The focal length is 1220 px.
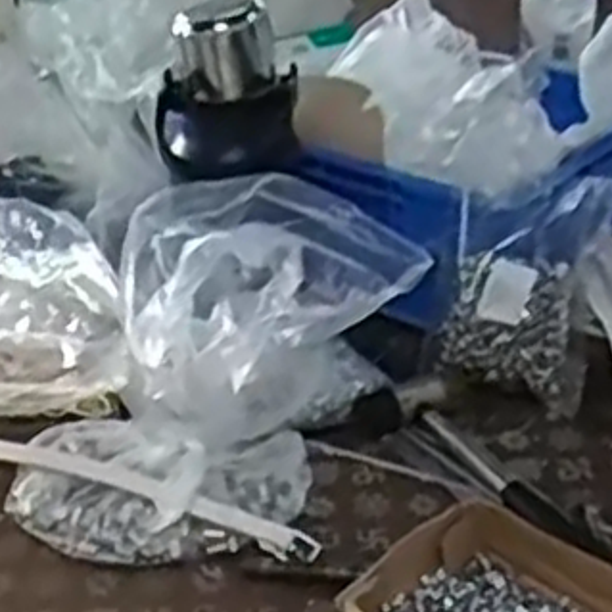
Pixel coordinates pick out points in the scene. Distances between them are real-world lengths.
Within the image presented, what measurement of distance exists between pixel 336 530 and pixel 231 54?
33.3 centimetres

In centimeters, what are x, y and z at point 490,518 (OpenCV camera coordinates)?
(10.5, 12.2, 70.1)

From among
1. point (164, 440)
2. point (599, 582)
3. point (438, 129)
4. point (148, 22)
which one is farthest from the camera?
point (148, 22)

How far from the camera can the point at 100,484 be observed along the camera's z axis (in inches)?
29.40

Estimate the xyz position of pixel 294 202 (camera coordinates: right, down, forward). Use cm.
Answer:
(-0.7, -6.2, 74.6)

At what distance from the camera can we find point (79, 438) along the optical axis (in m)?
0.796

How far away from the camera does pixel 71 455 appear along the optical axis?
773 mm

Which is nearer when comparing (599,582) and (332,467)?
(599,582)

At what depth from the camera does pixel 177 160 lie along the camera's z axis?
2.786 ft

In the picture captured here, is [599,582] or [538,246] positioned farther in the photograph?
[538,246]

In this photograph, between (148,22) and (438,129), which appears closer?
(438,129)

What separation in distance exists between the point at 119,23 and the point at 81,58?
55 mm

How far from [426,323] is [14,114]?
0.472 m

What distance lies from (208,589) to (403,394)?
20.9 cm

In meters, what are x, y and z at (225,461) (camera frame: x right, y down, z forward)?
(-0.050, 0.097, 0.757)

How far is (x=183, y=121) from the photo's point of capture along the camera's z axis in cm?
87.3

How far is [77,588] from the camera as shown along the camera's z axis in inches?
27.77

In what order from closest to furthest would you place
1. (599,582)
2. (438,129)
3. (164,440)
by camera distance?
(599,582), (164,440), (438,129)

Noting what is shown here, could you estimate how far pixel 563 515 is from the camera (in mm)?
743

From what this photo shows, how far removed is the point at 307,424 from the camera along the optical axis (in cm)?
81.5

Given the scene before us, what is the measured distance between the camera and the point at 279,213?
77.2 centimetres

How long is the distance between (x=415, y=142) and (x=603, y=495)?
0.291 metres
